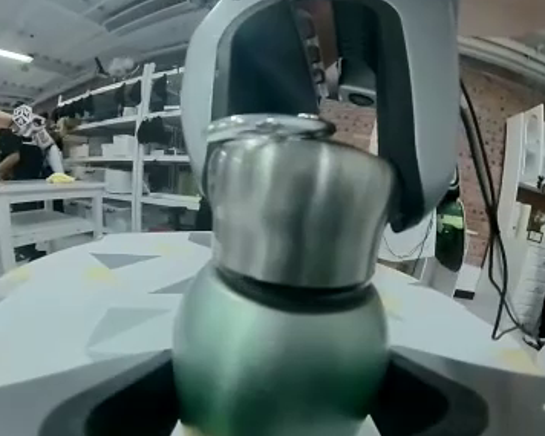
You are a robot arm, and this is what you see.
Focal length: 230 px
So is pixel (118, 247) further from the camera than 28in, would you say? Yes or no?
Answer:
No.
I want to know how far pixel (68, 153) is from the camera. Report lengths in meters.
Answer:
2.562m.
